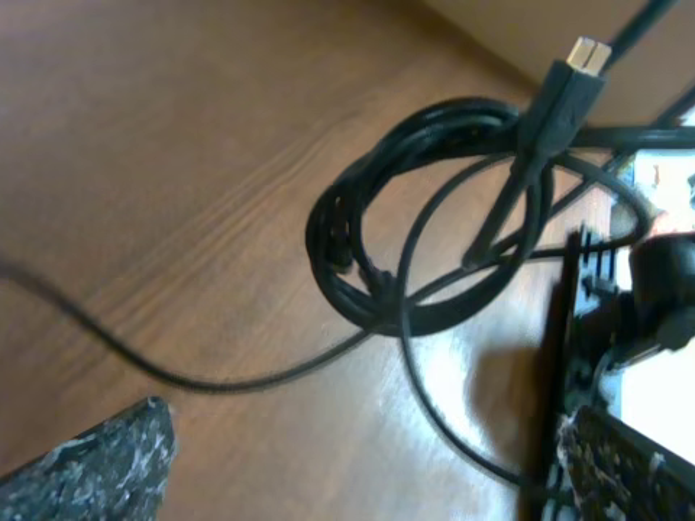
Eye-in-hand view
Q1. What's the range from the camera to point (25, 122)? No need to be exact. Answer in a sentence.
A1. I'd say 39 cm.

Q2. Depth estimate for point (290, 311), please. No need to be exact. Tell me briefly.
A2. About 38 cm from the camera.

Q3. Depth to point (164, 73), please. No need to be exact. Answer in a sentence.
A3. It's 48 cm away.

Q4. is point (430, 413) nearer to camera compared to point (100, 465)
Answer yes or no.
A4. no

Q5. I need to know: is point (293, 222) over 24 cm from the camera? Answer yes or no.
A5. yes

